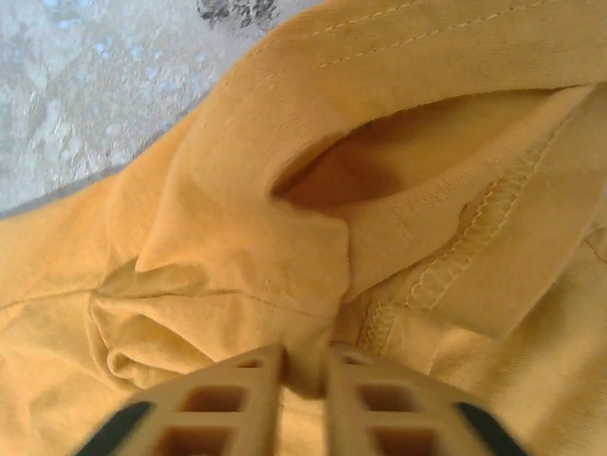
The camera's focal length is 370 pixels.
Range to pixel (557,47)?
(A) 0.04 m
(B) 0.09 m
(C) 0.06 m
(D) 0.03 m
(B) 0.09 m
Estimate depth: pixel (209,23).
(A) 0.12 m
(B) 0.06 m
(A) 0.12 m
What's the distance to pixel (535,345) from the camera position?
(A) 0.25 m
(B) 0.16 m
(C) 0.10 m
(C) 0.10 m
